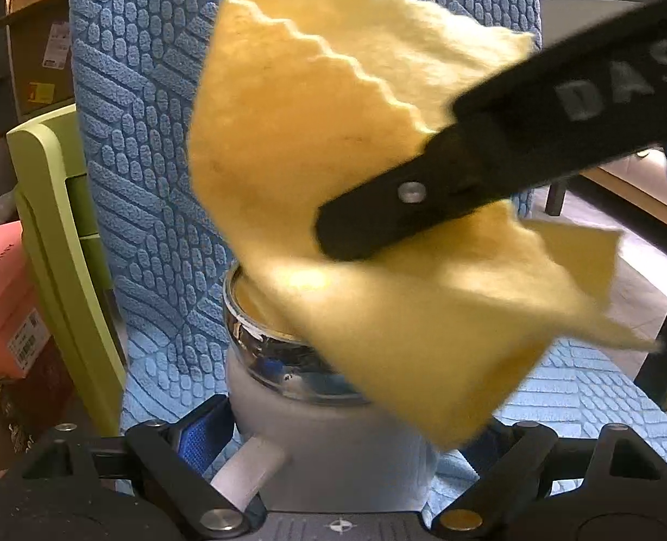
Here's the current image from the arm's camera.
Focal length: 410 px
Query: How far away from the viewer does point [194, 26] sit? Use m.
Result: 0.207
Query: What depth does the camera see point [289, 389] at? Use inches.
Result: 4.1
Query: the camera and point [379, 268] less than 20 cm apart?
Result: yes
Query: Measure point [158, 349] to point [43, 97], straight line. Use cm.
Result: 100.0
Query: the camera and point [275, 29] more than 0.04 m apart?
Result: yes
